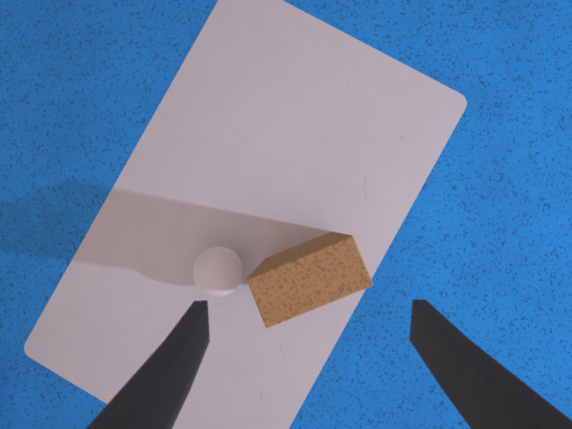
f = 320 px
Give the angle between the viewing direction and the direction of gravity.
About 3°.
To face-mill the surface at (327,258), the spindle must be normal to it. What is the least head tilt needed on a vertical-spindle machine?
About 0°.
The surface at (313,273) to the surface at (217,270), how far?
About 10 cm.
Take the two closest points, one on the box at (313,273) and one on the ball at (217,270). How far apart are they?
About 2 cm.
